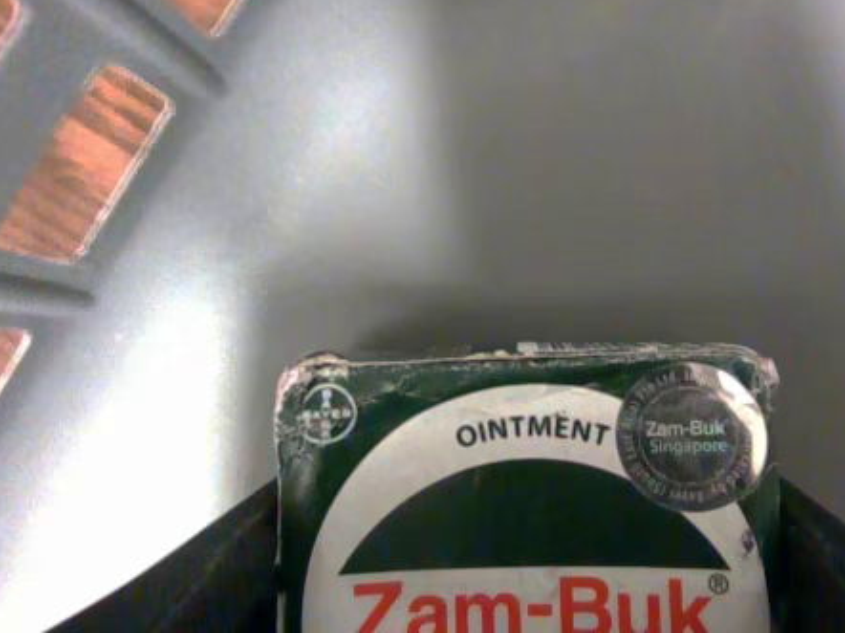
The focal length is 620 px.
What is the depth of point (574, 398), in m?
0.07
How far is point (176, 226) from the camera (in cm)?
9.2
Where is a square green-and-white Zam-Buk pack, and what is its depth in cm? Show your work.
Position in the image: (532, 486)
Endpoints: (280, 488), (777, 488)
Span in the image = 777 - 280 = 497 px
Physical span: about 6.0 cm
Depth = focal length * physical span / span in the image = 620 * 6.0 / 497 = 7.5 cm
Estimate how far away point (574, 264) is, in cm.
10.0
